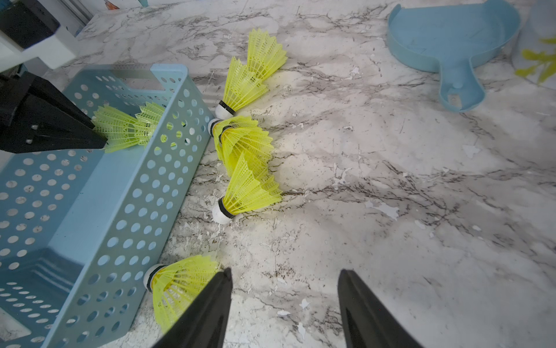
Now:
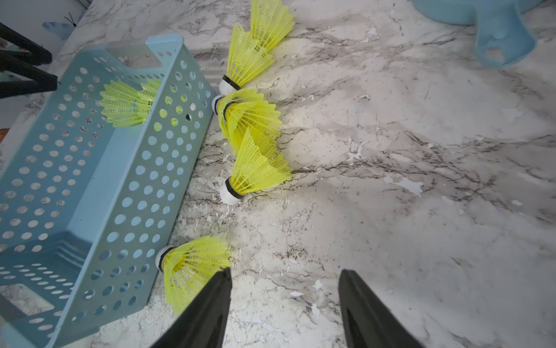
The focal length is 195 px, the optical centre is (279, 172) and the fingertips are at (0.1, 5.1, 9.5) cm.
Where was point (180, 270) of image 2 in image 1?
[168, 289]
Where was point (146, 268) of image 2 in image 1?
[133, 291]
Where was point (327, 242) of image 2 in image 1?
[313, 261]
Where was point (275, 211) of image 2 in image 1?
[265, 231]
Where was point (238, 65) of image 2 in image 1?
[234, 93]
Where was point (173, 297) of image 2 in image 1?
[161, 317]
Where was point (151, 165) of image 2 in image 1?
[148, 188]
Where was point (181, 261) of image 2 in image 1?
[170, 279]
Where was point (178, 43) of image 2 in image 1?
[183, 73]
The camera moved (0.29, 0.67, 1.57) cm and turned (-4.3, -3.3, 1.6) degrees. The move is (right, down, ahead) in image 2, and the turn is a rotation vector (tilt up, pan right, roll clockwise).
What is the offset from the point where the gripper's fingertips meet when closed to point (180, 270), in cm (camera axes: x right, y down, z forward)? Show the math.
In image 1: (168, 289)
Lens distortion: small
With the camera's turn undone = (168, 289) rotated by (4.3, 3.3, -1.6) degrees = (189, 270)
Parallax in x = 189 - 180 = 9 px, too small to triangulate
Depth ~ 18.8 cm
Right of the camera ~ -9.5 cm
Down from the camera ~ 8.8 cm
Offset = (right, down, depth) - fingertips = (-9.5, 8.8, 18.8) - (0.1, 5.1, 9.5) = (-9.6, 3.7, 9.3) cm
Between the fingers? no
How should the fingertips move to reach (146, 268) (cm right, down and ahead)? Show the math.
In image 1: (133, 291)
Lens distortion: small
With the camera's turn undone = (133, 291) rotated by (4.3, 3.3, -1.6) degrees = (158, 271)
Parallax in x = 158 - 146 = 12 px
Pixels from centre = 158 - 279 = -121 px
Depth = (focal length * move right - pixels from centre * move ahead) / parallax = (195 * 0.29 - (-121) * 1.57) / 12 = (56.55 - (-189.97)) / 12 = 246.52 / 12 = 20.5 cm
Right of the camera ~ -14.0 cm
Down from the camera ~ 9.4 cm
Offset = (right, down, depth) - fingertips = (-14.0, 9.4, 20.5) - (0.1, 5.1, 9.5) = (-14.1, 4.3, 11.0) cm
Between the fingers? no
